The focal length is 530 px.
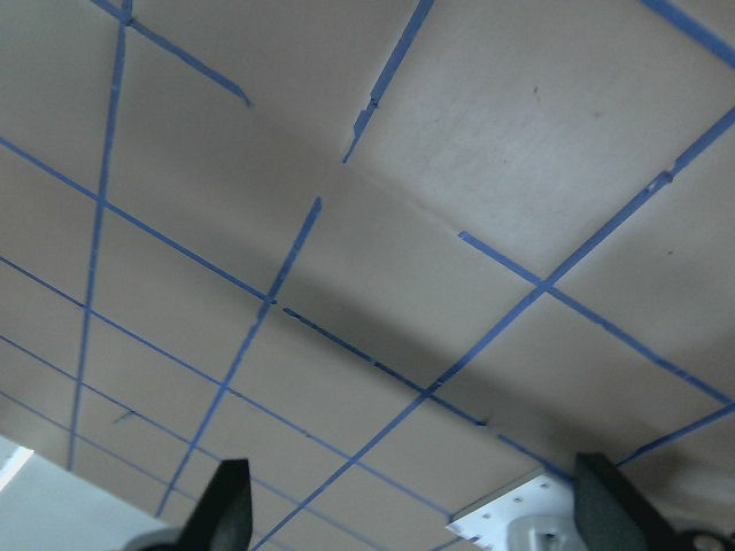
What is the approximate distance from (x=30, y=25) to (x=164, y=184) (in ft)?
0.629

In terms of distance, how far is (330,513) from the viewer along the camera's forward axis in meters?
1.013

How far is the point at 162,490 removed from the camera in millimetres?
1178

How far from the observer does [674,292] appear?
1.671ft

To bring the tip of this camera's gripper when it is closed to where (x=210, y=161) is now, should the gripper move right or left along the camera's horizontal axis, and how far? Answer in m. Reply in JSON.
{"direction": "left", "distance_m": 0.180}

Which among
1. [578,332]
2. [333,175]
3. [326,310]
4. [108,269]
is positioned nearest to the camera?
[333,175]

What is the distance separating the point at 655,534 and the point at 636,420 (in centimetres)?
59.4

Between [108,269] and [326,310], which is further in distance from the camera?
[108,269]

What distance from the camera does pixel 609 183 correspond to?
46.1cm

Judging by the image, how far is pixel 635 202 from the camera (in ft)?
1.524

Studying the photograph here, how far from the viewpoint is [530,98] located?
17.17 inches

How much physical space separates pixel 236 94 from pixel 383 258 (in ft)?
0.733

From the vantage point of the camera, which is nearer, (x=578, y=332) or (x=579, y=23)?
(x=579, y=23)

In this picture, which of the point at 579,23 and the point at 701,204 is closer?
the point at 579,23

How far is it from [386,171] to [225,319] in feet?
1.125

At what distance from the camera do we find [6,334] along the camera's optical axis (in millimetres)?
912

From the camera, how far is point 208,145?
21.77 inches

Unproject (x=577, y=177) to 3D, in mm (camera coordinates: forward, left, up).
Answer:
(466, -182, 87)

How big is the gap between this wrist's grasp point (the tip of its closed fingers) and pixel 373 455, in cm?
71.9

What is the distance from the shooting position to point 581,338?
577mm

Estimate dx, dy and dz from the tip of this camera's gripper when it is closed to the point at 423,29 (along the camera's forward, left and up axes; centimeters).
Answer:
(26.5, -3.1, 25.6)

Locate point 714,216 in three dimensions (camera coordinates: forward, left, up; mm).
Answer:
(453, -295, 52)

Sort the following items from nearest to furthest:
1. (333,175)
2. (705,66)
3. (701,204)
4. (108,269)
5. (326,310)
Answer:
(705,66)
(701,204)
(333,175)
(326,310)
(108,269)

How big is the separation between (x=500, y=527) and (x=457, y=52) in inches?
28.00

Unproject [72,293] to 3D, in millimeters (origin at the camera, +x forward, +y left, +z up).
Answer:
(786, 437, -24)

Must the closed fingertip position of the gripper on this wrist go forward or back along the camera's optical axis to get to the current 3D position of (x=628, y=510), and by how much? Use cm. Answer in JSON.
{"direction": "back", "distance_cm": 4.5}

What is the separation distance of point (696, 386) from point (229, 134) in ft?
1.833
